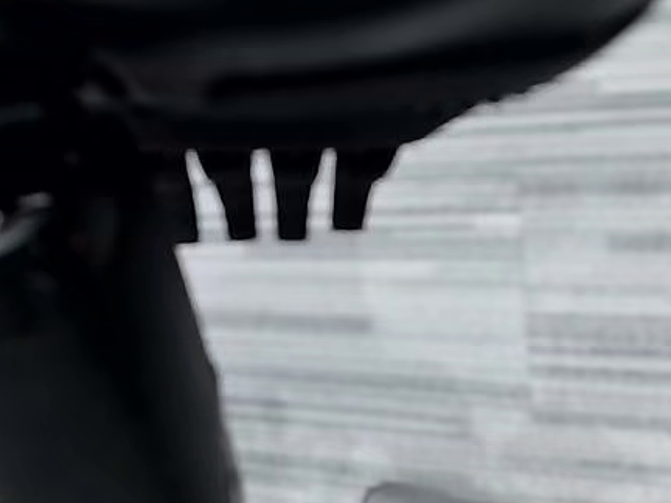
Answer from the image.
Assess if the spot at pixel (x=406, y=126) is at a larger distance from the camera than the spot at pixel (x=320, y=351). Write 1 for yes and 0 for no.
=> 0
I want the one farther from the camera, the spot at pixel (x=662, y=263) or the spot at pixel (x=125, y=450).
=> the spot at pixel (x=662, y=263)
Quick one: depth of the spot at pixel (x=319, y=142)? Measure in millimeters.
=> 68 millimeters
